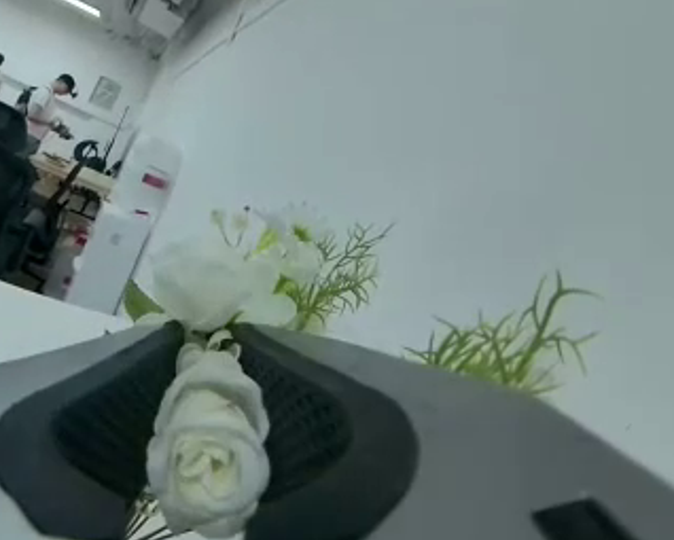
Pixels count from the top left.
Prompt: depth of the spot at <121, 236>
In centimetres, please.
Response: 158.6 cm

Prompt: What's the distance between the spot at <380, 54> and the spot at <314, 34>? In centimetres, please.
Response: 42.7 cm

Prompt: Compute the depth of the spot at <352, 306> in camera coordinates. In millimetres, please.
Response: 638 mm

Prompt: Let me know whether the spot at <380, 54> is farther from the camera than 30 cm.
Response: yes

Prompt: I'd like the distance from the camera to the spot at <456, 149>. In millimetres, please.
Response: 566 mm

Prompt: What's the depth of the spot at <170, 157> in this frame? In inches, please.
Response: 63.7 in

